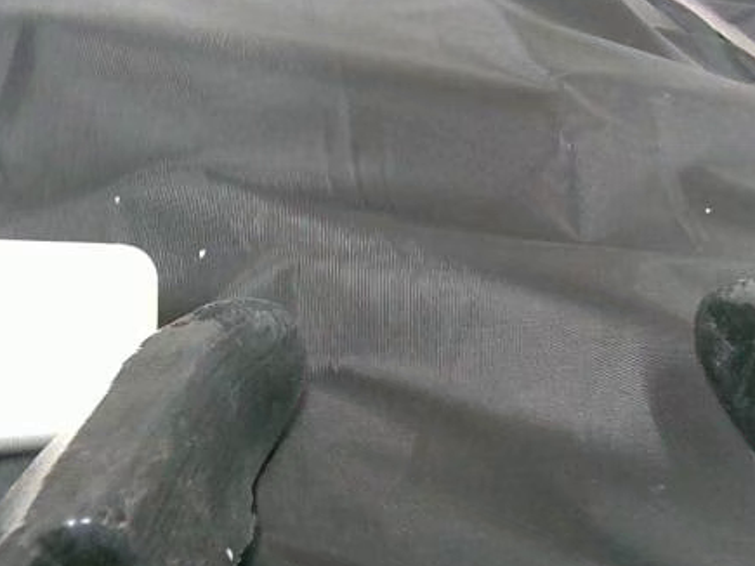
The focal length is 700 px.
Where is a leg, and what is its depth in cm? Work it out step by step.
Position in the image: (6, 341)
Edges: (20, 242), (20, 452)
Apparent span = 452 - 242 = 210 px
Physical span ≈ 2.9 cm
Depth = focal length × physical span / apparent span = 700 × 2.9 / 210 = 9.7 cm
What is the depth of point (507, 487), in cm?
10.1
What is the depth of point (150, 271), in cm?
10.3
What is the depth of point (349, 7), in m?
0.202
